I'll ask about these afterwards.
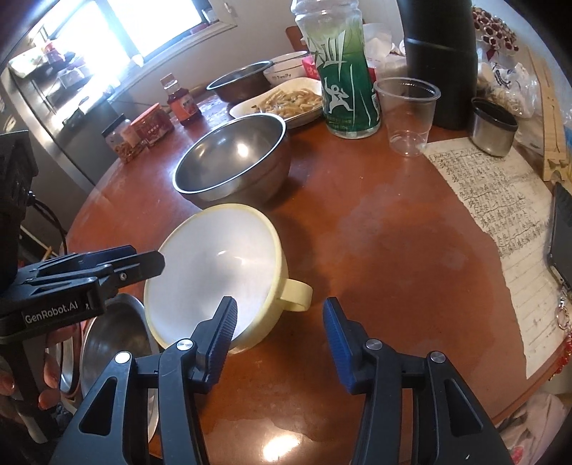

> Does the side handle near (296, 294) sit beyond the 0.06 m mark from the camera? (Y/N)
Y
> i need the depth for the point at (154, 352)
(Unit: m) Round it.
about 0.12 m
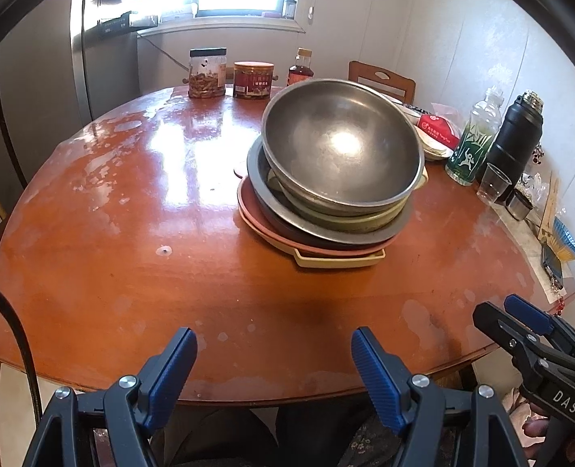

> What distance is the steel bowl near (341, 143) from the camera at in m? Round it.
about 0.18 m
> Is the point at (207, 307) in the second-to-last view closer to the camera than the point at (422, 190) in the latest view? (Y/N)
Y
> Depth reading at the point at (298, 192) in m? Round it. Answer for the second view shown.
about 0.15 m
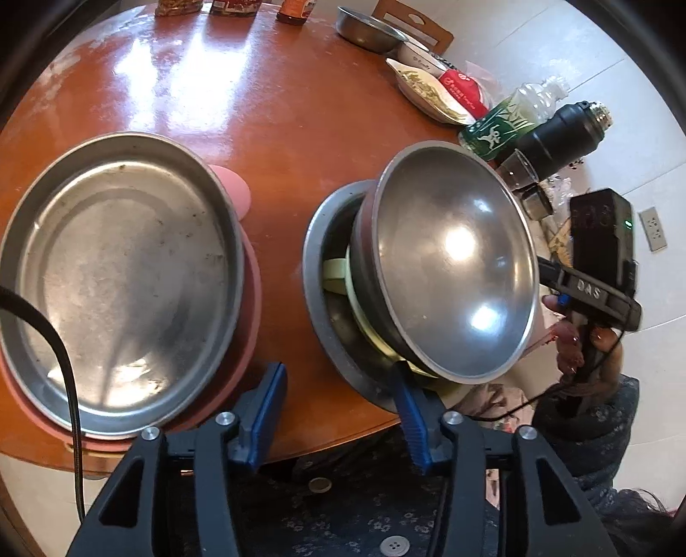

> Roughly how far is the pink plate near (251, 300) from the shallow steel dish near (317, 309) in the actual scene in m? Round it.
about 0.03 m
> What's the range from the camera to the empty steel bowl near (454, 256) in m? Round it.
about 0.13 m
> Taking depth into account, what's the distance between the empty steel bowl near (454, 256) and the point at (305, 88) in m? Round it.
about 0.25 m
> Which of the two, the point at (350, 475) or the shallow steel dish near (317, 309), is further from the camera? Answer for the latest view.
the point at (350, 475)
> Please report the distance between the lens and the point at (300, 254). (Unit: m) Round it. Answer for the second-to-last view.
about 0.18 m
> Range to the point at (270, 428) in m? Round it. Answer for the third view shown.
about 0.09 m
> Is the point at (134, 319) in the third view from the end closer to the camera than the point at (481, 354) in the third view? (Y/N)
N
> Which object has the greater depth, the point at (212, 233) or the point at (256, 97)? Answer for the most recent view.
the point at (256, 97)
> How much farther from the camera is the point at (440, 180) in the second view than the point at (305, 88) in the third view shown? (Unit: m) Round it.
0.18 m
